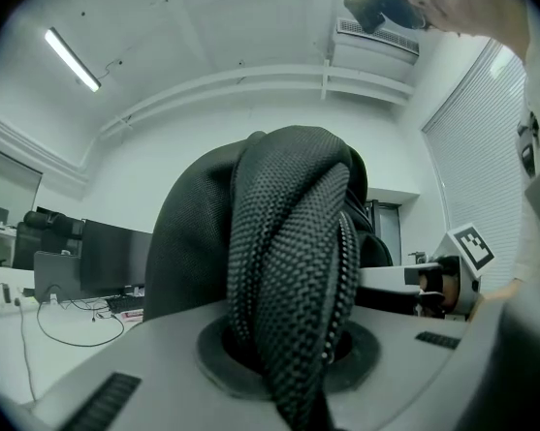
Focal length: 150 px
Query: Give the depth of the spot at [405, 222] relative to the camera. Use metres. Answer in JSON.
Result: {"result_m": 1.173}
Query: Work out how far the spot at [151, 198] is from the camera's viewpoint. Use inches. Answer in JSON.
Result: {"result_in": 55.8}
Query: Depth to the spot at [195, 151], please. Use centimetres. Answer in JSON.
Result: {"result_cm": 147.4}
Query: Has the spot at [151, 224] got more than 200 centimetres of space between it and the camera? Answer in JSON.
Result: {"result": false}
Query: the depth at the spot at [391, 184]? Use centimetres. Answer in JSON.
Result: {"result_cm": 107.1}
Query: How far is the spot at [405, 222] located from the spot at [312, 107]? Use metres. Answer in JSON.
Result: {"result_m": 1.627}
